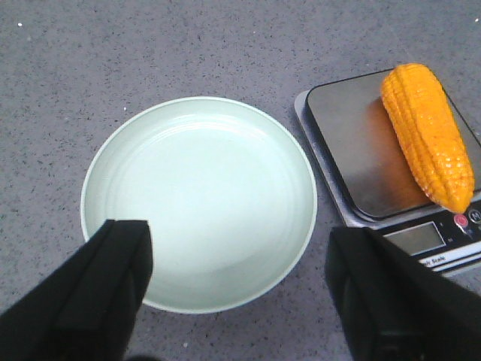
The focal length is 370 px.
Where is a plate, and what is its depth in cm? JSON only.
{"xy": [218, 177], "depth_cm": 34.5}
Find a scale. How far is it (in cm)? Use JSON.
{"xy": [344, 122], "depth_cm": 34.7}
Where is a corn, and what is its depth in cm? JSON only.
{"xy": [415, 101], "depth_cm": 31.9}
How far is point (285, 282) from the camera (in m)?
0.31
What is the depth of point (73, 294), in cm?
7.8
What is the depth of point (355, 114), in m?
0.35
